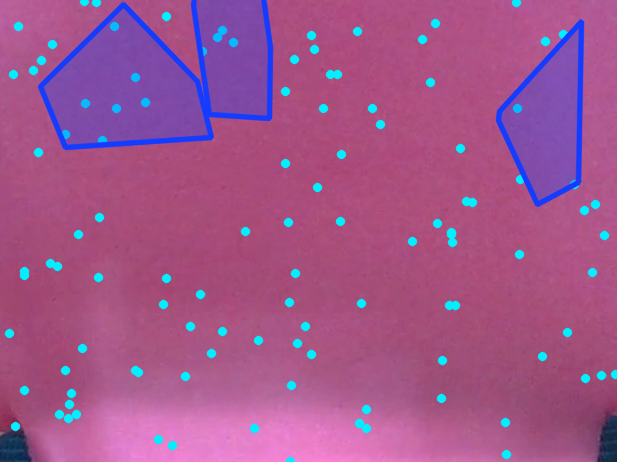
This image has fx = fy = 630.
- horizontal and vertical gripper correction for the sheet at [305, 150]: left 0.0 inches / up 1.8 inches
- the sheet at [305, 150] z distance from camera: 3.0 inches
